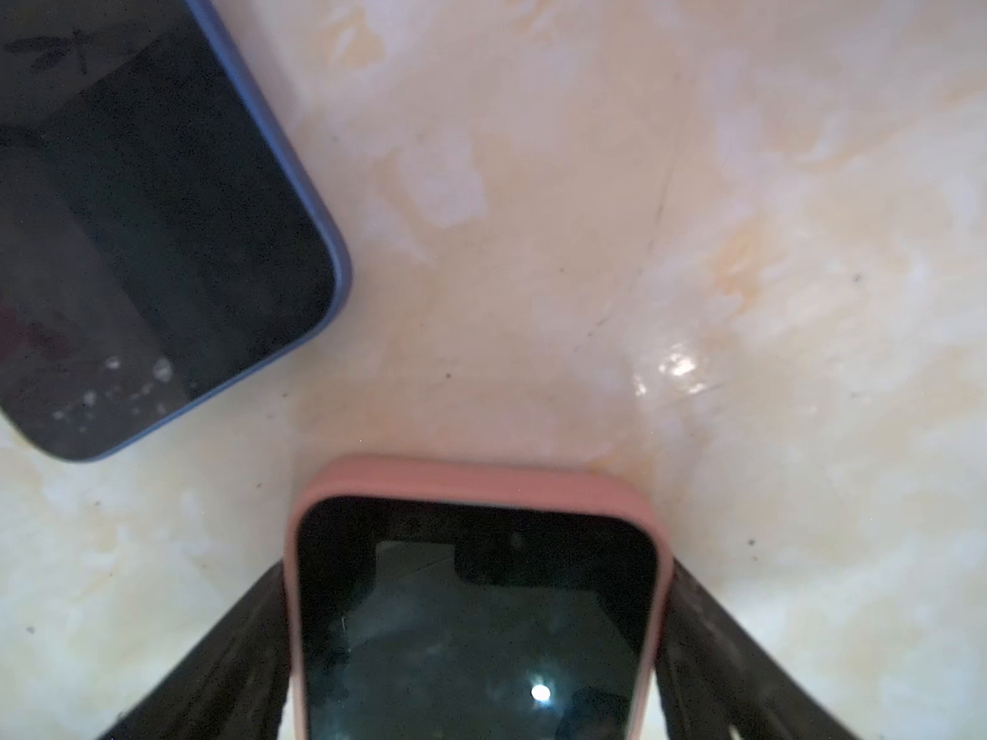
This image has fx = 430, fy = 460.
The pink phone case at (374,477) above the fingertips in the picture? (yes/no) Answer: Yes.
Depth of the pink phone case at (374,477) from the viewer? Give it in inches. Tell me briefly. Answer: Maybe 3 inches.
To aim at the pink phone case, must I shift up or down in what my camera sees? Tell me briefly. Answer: Up, in the image.
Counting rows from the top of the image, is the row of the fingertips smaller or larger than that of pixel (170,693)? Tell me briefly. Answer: The row number is smaller for the fingertips.
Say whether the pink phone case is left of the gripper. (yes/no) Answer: yes
